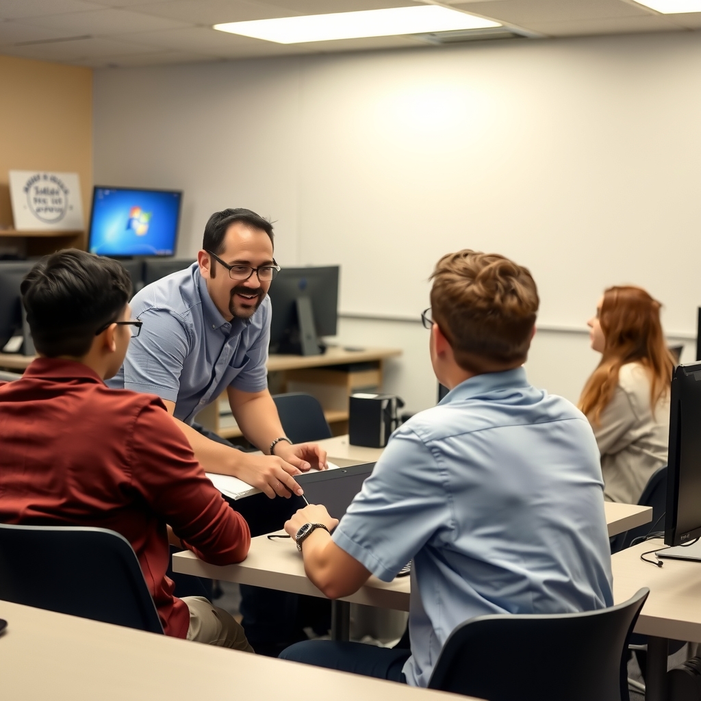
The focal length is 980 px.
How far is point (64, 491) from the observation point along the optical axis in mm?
1773

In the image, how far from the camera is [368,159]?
20.3ft

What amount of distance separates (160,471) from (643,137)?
4.22 m

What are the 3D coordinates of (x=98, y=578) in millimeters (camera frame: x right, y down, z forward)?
(-450, 406, 1750)

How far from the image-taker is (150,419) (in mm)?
1762

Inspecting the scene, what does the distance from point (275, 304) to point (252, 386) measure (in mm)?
2399

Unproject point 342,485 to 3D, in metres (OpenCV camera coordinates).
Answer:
(-0.02, 0.32, 2.30)

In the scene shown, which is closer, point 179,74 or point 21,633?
point 21,633

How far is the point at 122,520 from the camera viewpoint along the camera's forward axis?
5.99ft

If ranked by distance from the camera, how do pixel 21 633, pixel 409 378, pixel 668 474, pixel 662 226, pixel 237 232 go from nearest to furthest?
pixel 21 633 < pixel 668 474 < pixel 237 232 < pixel 662 226 < pixel 409 378

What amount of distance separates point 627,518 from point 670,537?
1.37ft

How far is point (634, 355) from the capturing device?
3324 mm

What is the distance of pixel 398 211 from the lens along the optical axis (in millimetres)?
6086

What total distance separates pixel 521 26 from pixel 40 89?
365 cm

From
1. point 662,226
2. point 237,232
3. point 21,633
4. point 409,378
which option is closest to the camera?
point 21,633

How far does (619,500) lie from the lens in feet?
10.7

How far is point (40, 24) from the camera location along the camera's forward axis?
557 centimetres

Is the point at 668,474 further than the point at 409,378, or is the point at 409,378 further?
the point at 409,378

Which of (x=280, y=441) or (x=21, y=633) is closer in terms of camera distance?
(x=21, y=633)

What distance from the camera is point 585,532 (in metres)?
1.62

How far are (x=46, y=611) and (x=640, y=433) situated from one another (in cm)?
227

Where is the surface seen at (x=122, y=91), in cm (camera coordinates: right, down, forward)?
(-168, -192, 725)

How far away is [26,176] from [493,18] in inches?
139
